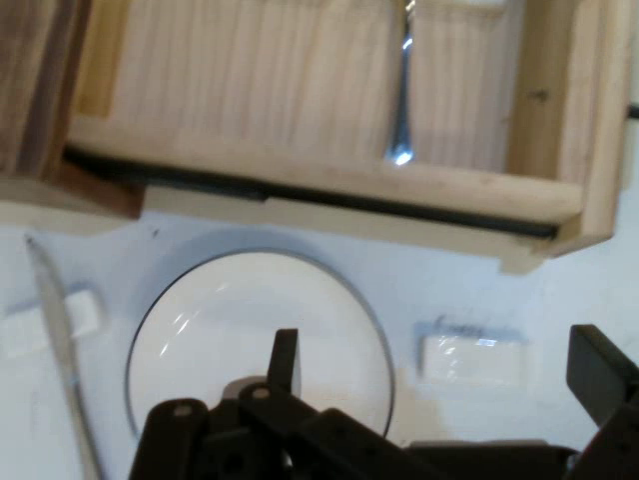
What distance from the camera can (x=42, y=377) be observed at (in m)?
0.45

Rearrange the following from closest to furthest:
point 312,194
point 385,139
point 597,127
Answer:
point 597,127 → point 312,194 → point 385,139

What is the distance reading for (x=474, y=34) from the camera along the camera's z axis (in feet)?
1.41

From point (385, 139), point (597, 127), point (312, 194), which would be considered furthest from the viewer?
point (385, 139)

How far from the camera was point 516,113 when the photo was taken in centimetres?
41.6

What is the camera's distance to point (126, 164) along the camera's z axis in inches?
15.06

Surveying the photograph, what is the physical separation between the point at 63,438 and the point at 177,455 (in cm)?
38.8

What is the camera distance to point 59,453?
441mm

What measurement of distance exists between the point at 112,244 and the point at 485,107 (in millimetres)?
293

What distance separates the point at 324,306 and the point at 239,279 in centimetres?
6.4

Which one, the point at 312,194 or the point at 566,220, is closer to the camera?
the point at 566,220

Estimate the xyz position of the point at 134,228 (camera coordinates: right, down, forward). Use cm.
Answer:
(-14.2, -0.8, 46.3)

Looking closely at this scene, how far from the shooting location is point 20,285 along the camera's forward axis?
0.47 meters

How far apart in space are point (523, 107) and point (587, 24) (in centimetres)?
7.3

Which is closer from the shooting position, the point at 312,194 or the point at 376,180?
the point at 376,180

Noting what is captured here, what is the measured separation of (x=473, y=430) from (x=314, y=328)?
129mm

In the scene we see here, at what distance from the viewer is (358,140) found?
0.43 m

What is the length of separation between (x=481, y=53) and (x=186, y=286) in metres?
0.27

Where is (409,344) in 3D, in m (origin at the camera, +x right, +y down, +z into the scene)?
(0.064, 0.074, 0.427)

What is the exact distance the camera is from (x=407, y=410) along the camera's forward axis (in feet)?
1.38

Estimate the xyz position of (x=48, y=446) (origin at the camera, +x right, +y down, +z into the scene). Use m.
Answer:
(-0.197, 0.150, 0.442)

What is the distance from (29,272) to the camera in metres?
0.47

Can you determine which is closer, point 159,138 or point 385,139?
point 159,138
